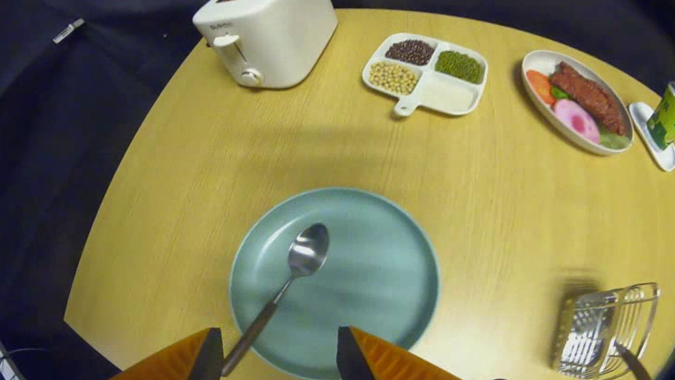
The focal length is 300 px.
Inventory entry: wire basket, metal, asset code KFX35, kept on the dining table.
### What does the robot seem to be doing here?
Handling a spoon at a plate

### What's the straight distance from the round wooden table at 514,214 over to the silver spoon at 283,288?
Approximately 10 inches.

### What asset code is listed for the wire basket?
The wire basket's asset code is KFX35.

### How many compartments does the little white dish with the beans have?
Four

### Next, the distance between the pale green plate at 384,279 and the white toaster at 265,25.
Approximately 14 inches.

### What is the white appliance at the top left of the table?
A toaster

